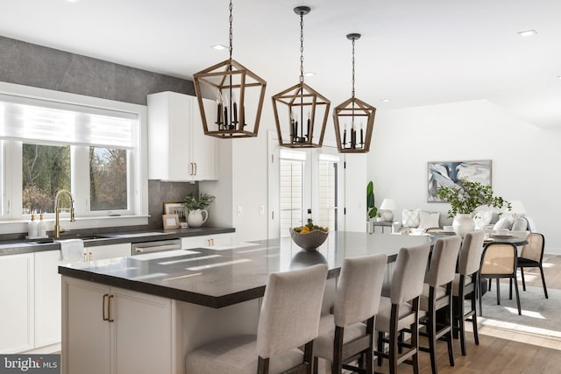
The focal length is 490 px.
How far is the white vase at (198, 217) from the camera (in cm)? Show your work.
Endpoints: (186, 217), (208, 217)
Actual span ≈ 25.0 cm
Span in pixels = 208 − 186 = 22 px
Distance = focal length × actual span / span in pixels = 490 × 25.0 / 22 = 556.8 cm
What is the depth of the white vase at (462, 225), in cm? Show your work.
Endpoints: (463, 213), (463, 237)
Actual span ≈ 24.0 cm
Span in pixels = 237 − 213 = 24 px
Distance = focal length × actual span / span in pixels = 490 × 24.0 / 24 = 490.0 cm
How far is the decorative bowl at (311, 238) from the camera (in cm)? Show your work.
Endpoints: (290, 232), (328, 234)
Actual span ≈ 26.3 cm
Span in pixels = √((328 − 290)² + (234 − 232)²) = 38 px
Distance = focal length × actual span / span in pixels = 490 × 26.3 / 38 = 339.1 cm
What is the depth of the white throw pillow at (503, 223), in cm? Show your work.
Endpoints: (494, 225), (512, 225)
Actual span ≈ 31.0 cm
Span in pixels = 512 − 494 = 18 px
Distance = focal length × actual span / span in pixels = 490 × 31.0 / 18 = 843.9 cm
